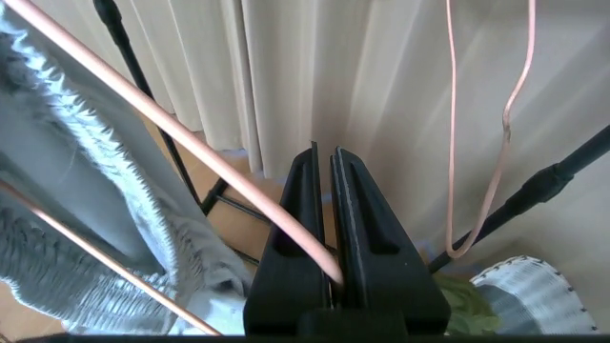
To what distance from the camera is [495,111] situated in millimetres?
617

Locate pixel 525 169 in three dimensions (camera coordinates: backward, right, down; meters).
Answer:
(-0.703, 0.511, -0.010)

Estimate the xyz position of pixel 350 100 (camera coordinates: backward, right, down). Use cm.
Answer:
(-73.2, 11.2, -17.2)

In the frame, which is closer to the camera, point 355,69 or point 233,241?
point 355,69

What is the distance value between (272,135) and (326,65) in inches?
13.99

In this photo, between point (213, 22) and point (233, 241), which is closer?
point (213, 22)

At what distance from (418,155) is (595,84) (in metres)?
0.36

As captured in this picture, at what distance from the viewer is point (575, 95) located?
20.82 inches

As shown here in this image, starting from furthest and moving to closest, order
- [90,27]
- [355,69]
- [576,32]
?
[90,27], [355,69], [576,32]

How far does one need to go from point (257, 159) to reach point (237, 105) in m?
0.28

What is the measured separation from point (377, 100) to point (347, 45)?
169 millimetres

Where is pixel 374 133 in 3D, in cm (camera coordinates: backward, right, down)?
(-82.5, 18.9, -10.5)

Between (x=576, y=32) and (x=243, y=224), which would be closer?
(x=576, y=32)

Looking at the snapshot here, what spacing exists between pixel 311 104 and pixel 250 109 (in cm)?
21.3

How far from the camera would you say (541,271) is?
26.55 inches

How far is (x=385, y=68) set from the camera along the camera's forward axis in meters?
0.65

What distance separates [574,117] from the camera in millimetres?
563

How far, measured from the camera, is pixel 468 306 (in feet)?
1.87

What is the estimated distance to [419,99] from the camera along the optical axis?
2.192 feet

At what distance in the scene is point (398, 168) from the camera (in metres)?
0.87

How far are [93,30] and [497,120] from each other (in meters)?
1.11

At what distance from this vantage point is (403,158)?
825mm

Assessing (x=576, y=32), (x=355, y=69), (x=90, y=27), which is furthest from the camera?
(x=90, y=27)
